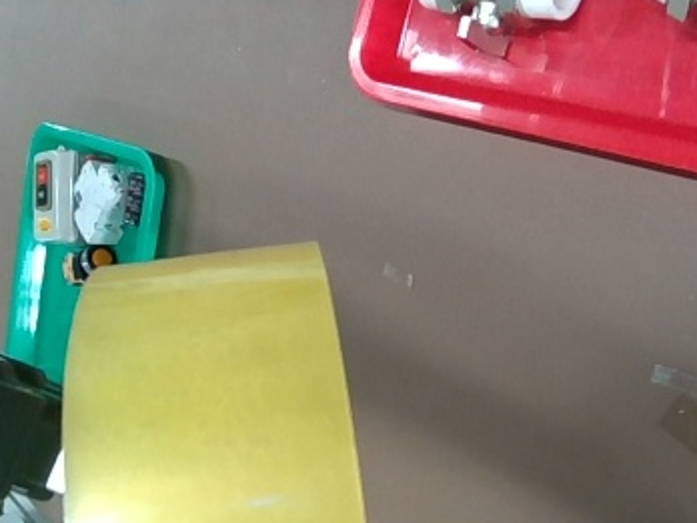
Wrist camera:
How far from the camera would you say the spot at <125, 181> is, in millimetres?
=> about 759 mm
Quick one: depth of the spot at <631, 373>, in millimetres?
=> about 462 mm
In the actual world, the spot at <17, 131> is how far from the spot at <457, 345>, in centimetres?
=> about 70.6 cm
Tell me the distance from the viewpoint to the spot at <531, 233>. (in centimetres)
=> about 50.7 cm
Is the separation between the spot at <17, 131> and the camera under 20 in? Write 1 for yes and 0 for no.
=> 0
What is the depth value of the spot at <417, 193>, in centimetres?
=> about 56.7 cm
